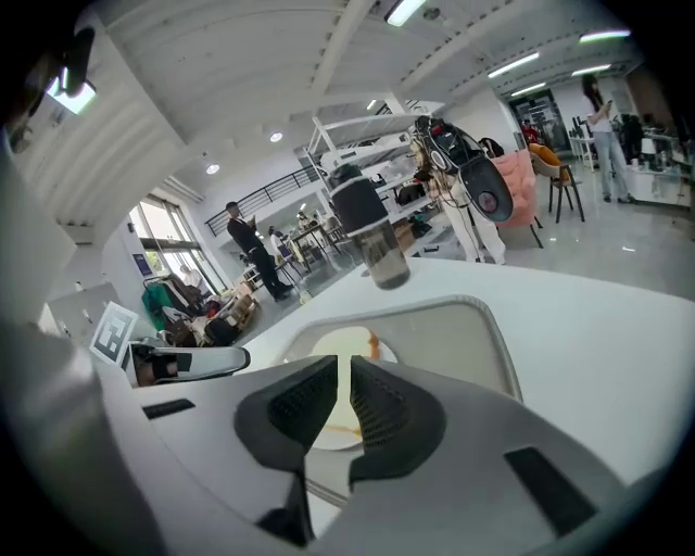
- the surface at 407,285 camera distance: 0.33 m
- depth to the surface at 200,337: 2.02 m
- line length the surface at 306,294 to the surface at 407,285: 1.87 m
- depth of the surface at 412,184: 2.52 m
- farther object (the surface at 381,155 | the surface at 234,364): The surface at 381,155
